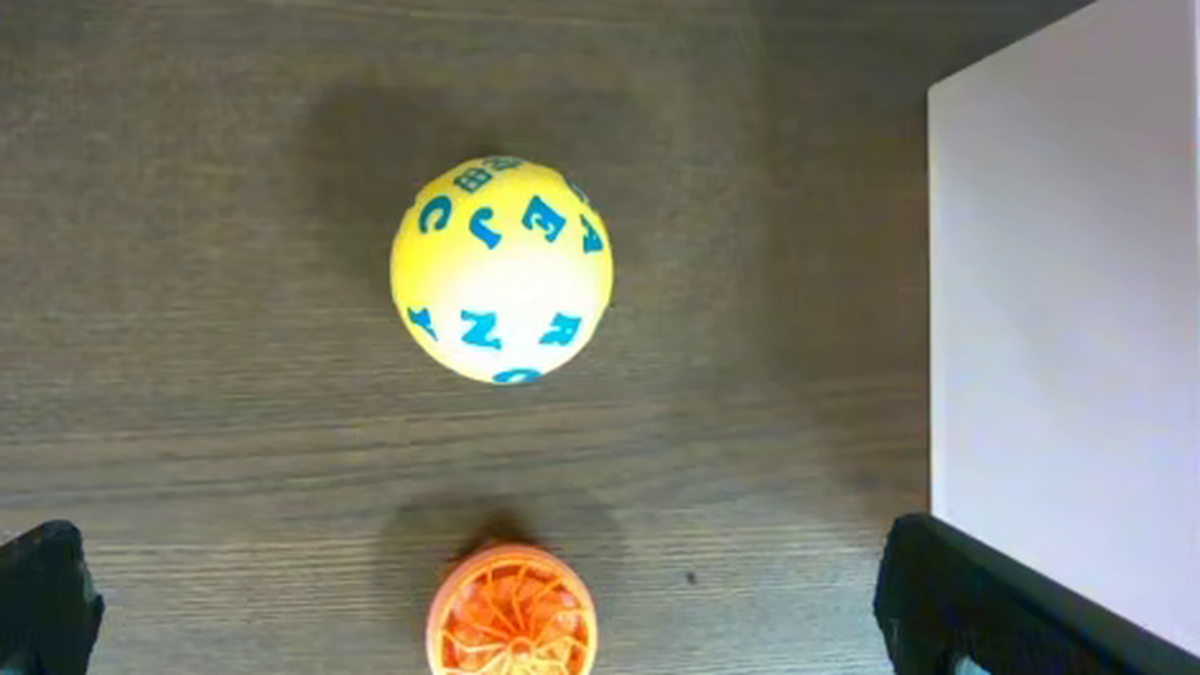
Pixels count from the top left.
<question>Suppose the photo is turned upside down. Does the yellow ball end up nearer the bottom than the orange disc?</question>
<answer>yes</answer>
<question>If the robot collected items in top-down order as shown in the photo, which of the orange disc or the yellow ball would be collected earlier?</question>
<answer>the yellow ball</answer>
